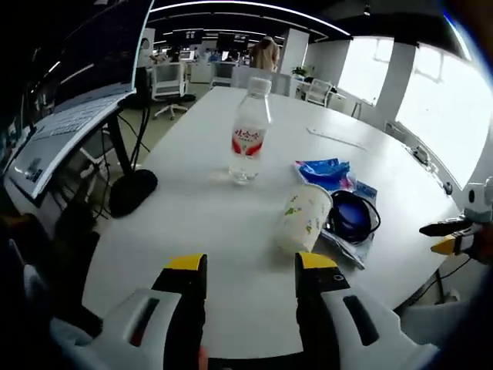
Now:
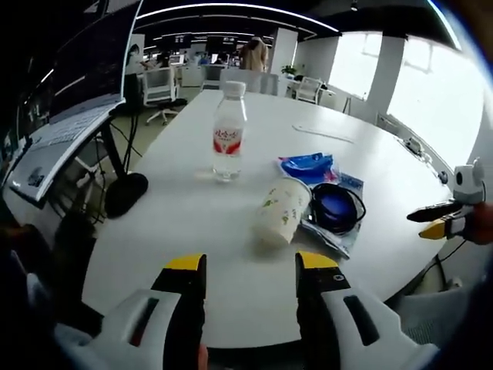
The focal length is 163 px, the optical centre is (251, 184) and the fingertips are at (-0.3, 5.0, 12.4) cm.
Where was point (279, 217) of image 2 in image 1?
[303, 226]
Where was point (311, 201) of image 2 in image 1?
[331, 210]
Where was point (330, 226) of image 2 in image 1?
[346, 235]
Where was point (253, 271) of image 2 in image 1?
[270, 281]
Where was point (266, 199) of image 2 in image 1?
[288, 206]
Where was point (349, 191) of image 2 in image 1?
[364, 200]
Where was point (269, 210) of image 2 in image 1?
[292, 218]
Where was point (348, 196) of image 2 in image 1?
[363, 205]
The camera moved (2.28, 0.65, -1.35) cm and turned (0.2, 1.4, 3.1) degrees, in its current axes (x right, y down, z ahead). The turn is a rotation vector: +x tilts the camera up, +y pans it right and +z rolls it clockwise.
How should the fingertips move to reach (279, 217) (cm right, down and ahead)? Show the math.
Match in image 1: (303, 226)
Lens distortion: too large to triangulate
Depth ≈ 18.7 cm
Right of the camera = (x − centre x) × depth / focal length = (279 − 251) × 18.7 / 163 = 3.2 cm
Down from the camera = (y − centre y) × depth / focal length = (217 − 184) × 18.7 / 163 = 3.8 cm
From the fingertips = (right, down, depth) − fingertips = (3.2, 3.8, 18.7) − (-0.3, 5.0, 12.4) = (3.5, -1.2, 6.3) cm
If I closed now, would that point be between the fingertips? no
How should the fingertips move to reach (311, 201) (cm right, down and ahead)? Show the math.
Match in image 1: (331, 210)
Lens distortion: too large to triangulate
Depth ≈ 26.0 cm
Right of the camera ≈ 10.1 cm
Down from the camera ≈ 2.9 cm
From the fingertips = (right, down, depth) − fingertips = (10.1, 2.9, 26.0) − (-0.3, 5.0, 12.4) = (10.4, -2.1, 13.6) cm
If I closed now, would that point be between the fingertips? no
